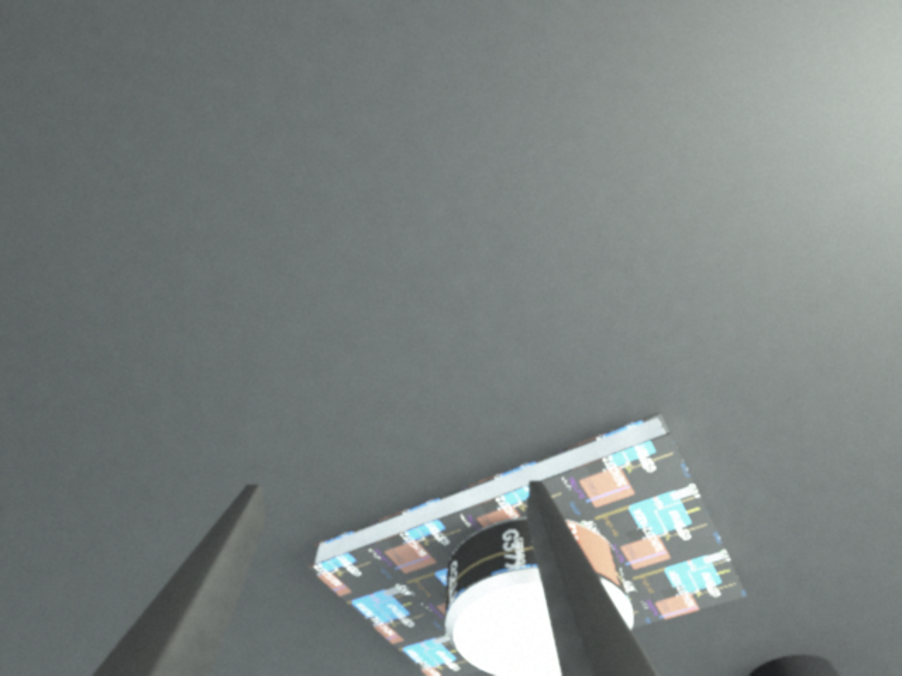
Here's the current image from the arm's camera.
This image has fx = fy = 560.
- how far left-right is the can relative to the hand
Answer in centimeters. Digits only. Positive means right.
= 4.4
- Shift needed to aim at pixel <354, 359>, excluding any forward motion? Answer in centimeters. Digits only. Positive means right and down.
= [-2.1, -1.1]
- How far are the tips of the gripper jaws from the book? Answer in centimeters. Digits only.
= 12.1
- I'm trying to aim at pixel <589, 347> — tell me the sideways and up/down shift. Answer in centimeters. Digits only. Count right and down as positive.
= [7.5, -1.8]
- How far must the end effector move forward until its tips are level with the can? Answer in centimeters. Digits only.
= 4.4
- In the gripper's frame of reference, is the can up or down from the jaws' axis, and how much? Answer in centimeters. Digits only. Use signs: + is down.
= 8.5
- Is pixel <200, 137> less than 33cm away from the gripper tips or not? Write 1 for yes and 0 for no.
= 1
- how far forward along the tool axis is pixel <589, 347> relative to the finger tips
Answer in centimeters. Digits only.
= 7.2
